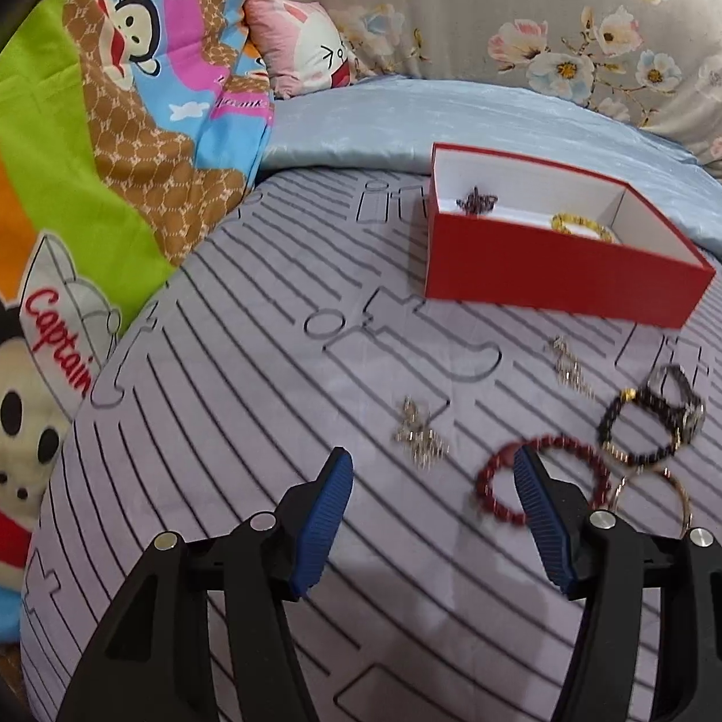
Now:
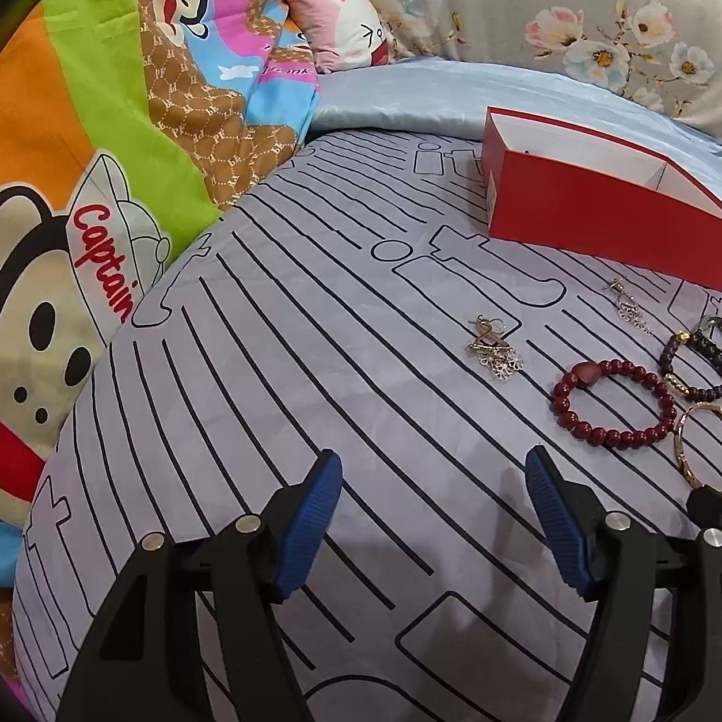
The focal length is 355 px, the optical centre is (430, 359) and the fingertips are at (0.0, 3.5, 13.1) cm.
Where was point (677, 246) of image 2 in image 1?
[630, 291]
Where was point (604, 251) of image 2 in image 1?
[549, 303]
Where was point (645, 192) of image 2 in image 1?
[593, 243]
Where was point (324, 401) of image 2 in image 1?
[256, 489]
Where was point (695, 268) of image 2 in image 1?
[650, 310]
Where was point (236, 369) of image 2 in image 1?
[181, 456]
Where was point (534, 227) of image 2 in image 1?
[471, 287]
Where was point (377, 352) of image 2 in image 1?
[305, 441]
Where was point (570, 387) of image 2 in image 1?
[494, 471]
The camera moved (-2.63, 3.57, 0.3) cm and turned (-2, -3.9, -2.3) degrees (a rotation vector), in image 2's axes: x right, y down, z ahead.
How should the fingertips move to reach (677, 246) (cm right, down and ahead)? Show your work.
In image 1: (630, 291)
Lens distortion: too large to triangulate
Depth ≈ 21.3 cm
Right of the camera ≈ 18.9 cm
Down from the camera ≈ -8.7 cm
From the fingertips = (right, down, depth) − fingertips = (18.9, -8.7, 21.3) − (0.0, 3.5, 13.1) = (18.9, -12.2, 8.2) cm
Would closing now pinch that exact spot? no
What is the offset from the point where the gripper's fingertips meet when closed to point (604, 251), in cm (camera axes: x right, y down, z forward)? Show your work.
In image 1: (549, 303)
Lens distortion: too large to triangulate
Depth ≈ 23.1 cm
Right of the camera ≈ 12.8 cm
Down from the camera ≈ -7.9 cm
From the fingertips = (right, down, depth) − fingertips = (12.8, -7.9, 23.1) − (0.0, 3.5, 13.1) = (12.8, -11.4, 10.0) cm
Would closing now pinch that exact spot? no
